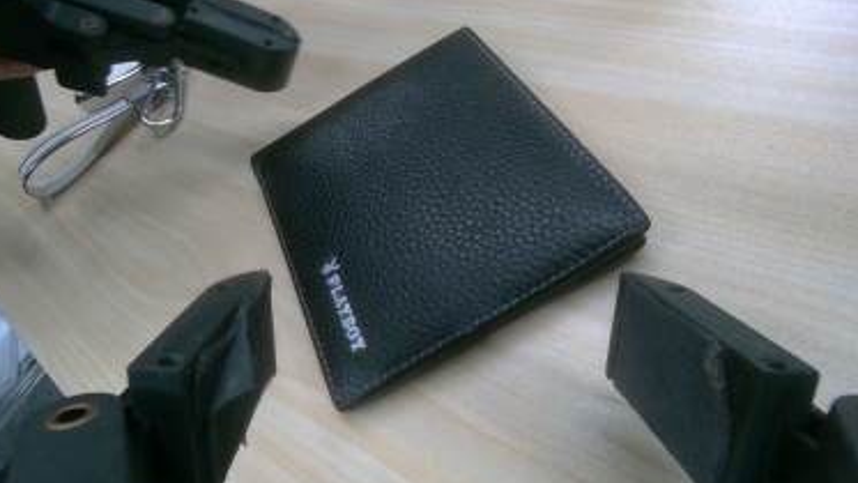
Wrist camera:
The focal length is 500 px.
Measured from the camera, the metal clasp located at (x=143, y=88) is 282 mm away.
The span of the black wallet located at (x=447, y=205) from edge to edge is 102 mm.
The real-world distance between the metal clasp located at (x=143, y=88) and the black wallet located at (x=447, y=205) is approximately 216 mm.
